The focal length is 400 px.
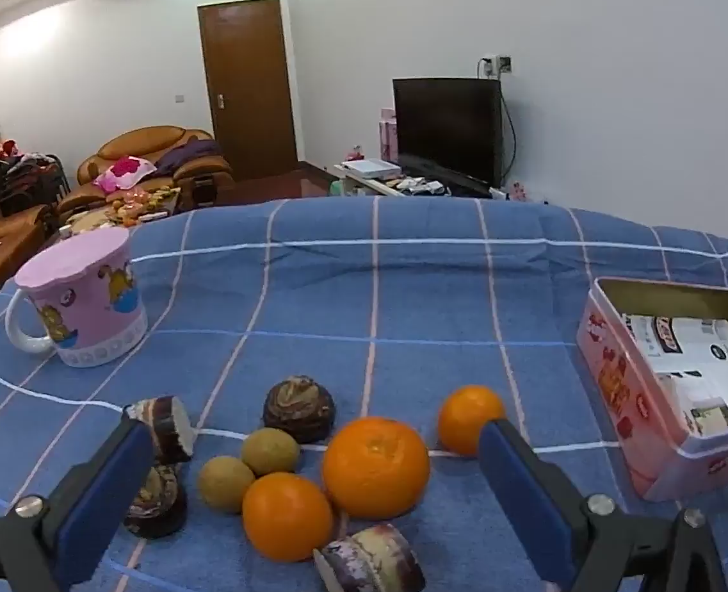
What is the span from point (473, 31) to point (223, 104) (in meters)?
3.057

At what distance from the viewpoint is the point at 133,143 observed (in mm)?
3025

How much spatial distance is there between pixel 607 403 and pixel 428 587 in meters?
0.152

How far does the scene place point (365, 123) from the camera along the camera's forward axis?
268.9 cm

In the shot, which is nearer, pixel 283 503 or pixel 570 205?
pixel 283 503

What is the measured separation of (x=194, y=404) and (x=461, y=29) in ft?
6.355

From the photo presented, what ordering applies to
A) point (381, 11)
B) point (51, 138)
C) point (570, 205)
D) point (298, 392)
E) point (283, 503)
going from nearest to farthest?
point (283, 503) < point (298, 392) < point (570, 205) < point (381, 11) < point (51, 138)

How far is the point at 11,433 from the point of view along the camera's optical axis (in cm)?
17.0

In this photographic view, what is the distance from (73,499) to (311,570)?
4.22 inches

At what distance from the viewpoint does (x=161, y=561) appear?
0.405ft

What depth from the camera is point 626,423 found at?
17.3cm

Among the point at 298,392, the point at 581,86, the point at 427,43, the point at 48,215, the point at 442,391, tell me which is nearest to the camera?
the point at 298,392

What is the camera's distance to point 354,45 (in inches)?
96.94

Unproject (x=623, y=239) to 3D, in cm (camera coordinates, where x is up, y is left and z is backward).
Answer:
(5.1, -23.2, -28.9)

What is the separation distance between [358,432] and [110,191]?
335.4 centimetres

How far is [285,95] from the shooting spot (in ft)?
12.711

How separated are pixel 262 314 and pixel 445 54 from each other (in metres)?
1.915

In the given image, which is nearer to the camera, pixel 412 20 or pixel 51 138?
pixel 412 20

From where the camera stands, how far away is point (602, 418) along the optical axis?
0.192 m

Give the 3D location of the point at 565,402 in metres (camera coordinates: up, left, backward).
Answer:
(-0.061, -0.123, -0.207)

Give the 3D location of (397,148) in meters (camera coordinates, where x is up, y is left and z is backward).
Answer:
(0.807, -0.197, -2.046)

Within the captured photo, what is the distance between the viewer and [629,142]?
38.81 inches

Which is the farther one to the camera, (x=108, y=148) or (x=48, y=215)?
(x=108, y=148)
